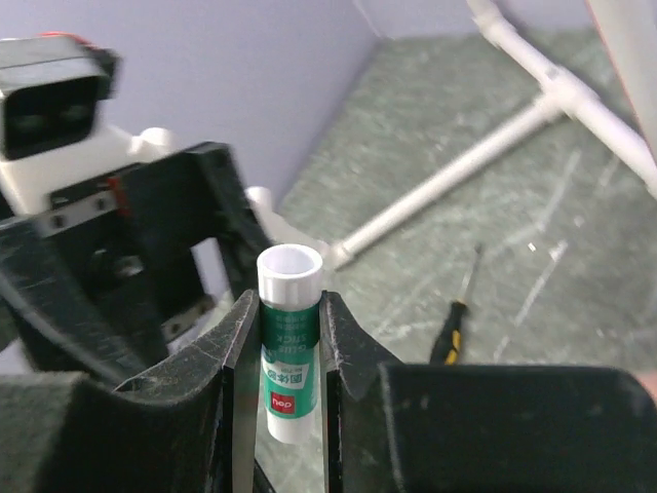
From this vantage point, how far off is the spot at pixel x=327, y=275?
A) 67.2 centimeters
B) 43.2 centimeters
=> A) 67.2 centimeters
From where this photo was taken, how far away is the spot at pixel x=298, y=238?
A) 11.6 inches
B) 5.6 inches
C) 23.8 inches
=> C) 23.8 inches
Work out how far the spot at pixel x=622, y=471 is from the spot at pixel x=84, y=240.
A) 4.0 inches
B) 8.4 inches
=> B) 8.4 inches
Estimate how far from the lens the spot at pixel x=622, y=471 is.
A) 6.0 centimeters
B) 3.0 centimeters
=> B) 3.0 centimeters
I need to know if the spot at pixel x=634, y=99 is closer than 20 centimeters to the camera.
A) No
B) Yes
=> A) No
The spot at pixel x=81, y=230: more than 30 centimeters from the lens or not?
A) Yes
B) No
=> B) No
